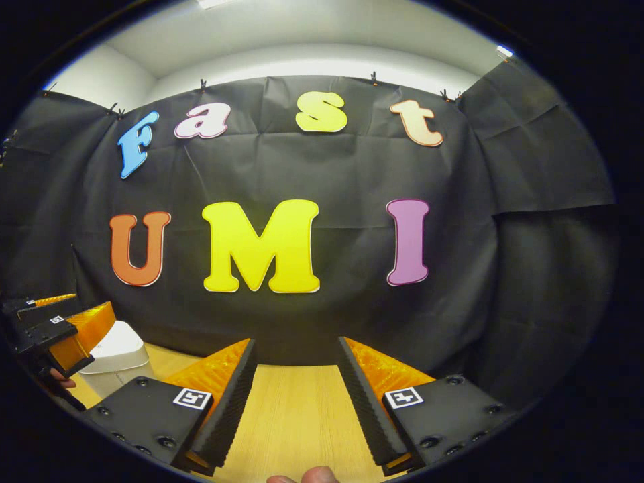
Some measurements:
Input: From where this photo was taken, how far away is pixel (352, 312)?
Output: approximately 65.7 centimetres
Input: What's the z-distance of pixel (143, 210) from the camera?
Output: approximately 56.7 centimetres
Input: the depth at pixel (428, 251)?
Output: approximately 68.5 centimetres
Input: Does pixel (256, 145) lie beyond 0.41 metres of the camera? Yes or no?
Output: yes
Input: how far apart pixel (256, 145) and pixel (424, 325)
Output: approximately 95.5 centimetres
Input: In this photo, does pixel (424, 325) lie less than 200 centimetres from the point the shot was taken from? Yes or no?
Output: yes
